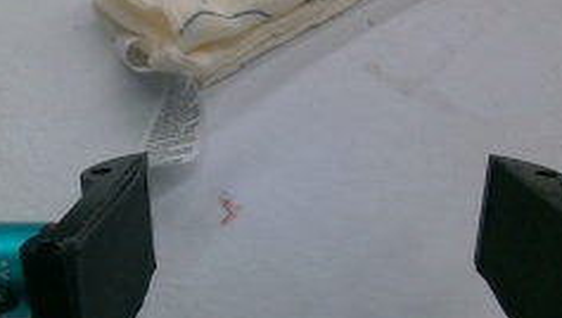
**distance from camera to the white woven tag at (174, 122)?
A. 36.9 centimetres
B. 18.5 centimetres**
B.

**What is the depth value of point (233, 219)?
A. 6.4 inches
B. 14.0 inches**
A.

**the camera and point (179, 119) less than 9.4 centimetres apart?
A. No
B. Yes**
A.

